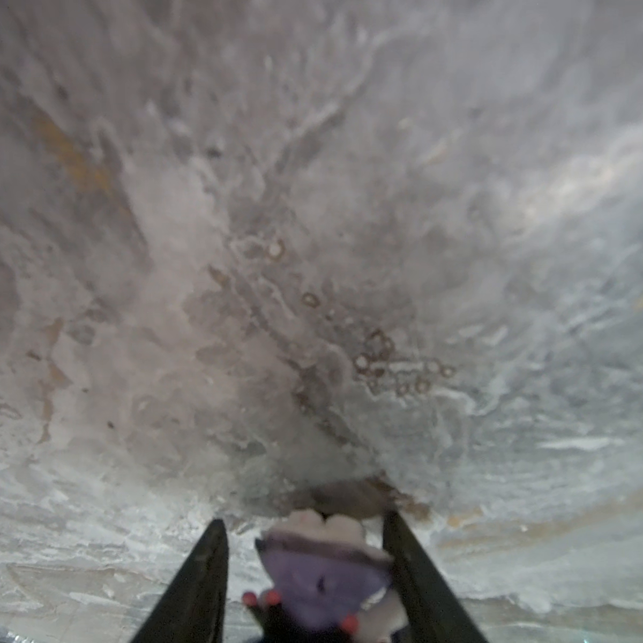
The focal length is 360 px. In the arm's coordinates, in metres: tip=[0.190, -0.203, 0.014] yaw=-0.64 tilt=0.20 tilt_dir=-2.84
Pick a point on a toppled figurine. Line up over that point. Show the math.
Toppled figurine: at (328, 572)
Spot straight below the gripper: (307, 532)
Offset right in the image ≈ 0.006 m
Offset up in the image ≈ 0.005 m, after correcting for the viewing angle (in raw pixels, the point is below the landing spot)
Image right, in the arm's axes = (cos(yaw), sin(yaw)) = (cos(-0.64), sin(-0.64)) = (0.802, -0.597)
Image up, in the arm's axes = (-sin(yaw), cos(yaw)) = (0.597, 0.802)
Move = offset right × image right + offset up × image up = 0.006 × (0.802, -0.597) + 0.005 × (0.597, 0.802) = (0.008, 0.000) m
New position = tip + move = (0.190, -0.203) + (0.008, 0.000) = (0.198, -0.203) m
Distance to move = √(0.008² + 0.000²) = 0.008 m
Already lined up (within 0.02 m)? 0.008 < 0.02, so yes
